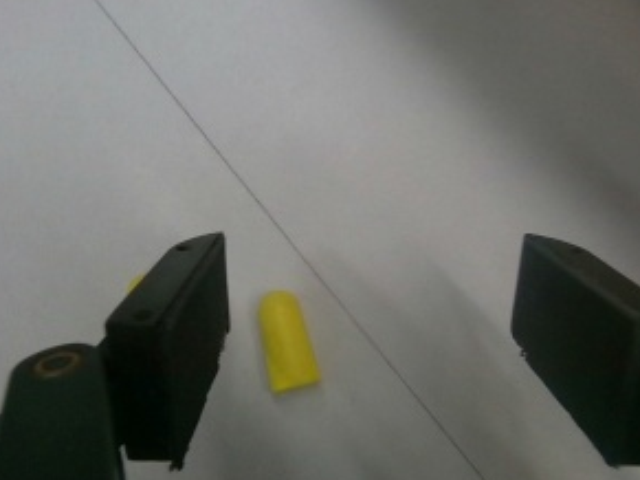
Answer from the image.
### Camera-to-yellow earplug at (289, 340) range, in cm? Just the number.
11.5

### Determine the distance from the yellow earplug at (289, 340) to the spot at pixel (357, 439). [cm] Just the number.
3.2

### What is the depth value of the spot at pixel (357, 439), in cm? Just the number.
12.0

### camera to the spot at pixel (412, 166) distance pls
[cm] Just the number.
13.8

### Check which of the spot at pixel (249, 432) and the spot at pixel (471, 128) is farther from the camera.
spot at pixel (471, 128)

### Distance between the spot at pixel (412, 166) and the spot at pixel (403, 412) please
[cm] Just the number.
6.8

### Estimate the distance that separates the spot at pixel (29, 106) and the spot at pixel (471, 128). [cm] Just the number.
13.1

### what depth is the spot at pixel (388, 168) at
[cm] Just the number.
13.8

